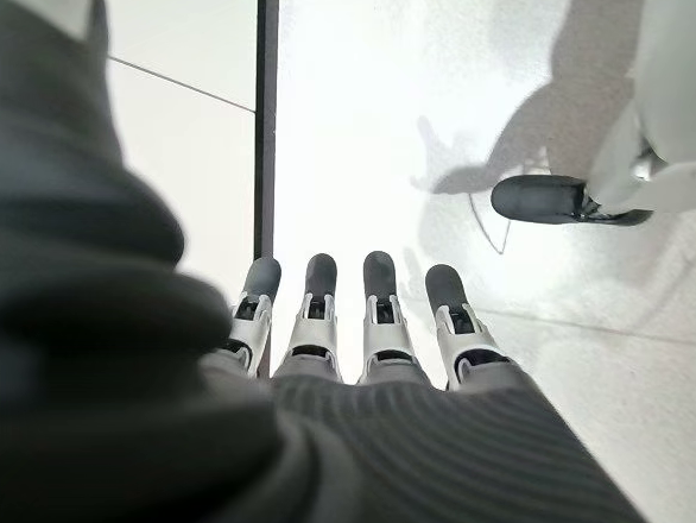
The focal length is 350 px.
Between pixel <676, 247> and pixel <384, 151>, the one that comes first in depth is pixel <676, 247>.
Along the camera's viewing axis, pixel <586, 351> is 19.7 inches out.
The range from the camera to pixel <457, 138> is 21.2 inches.
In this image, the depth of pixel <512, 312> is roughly 20.8 inches.
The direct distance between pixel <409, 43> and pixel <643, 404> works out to 23.7 inches.
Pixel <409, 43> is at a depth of 21.8 inches.
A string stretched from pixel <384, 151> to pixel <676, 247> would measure 15.7 inches.
